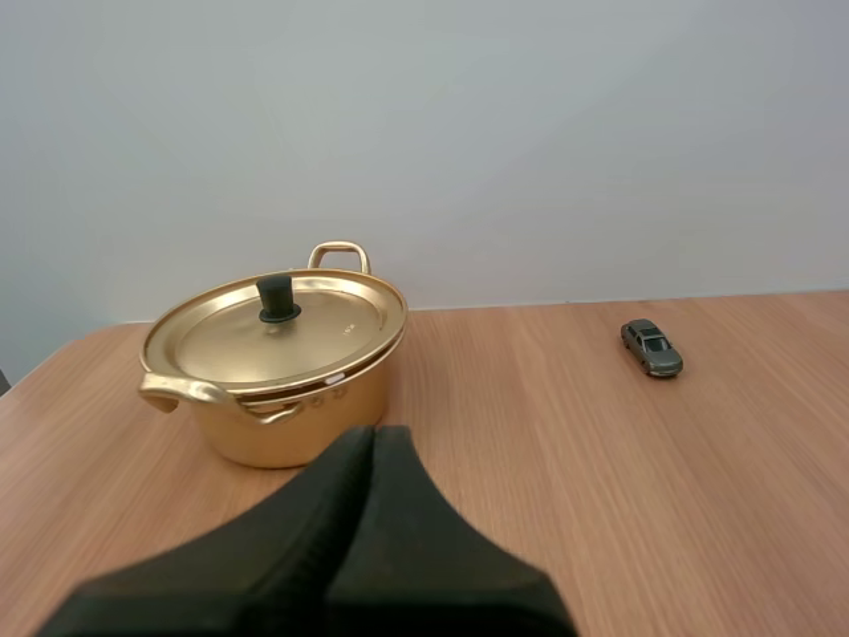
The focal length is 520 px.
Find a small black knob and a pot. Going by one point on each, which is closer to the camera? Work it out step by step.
Small black knob: pixel (281, 308), depth ~ 33.3 cm
Pot: pixel (275, 357), depth ~ 30.1 cm
Compare the depths: 30.1 < 33.3
Closer: pot
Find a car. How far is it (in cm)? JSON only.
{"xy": [658, 358], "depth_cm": 38.4}
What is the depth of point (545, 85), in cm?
41.1
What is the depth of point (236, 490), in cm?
30.9
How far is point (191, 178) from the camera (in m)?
0.446
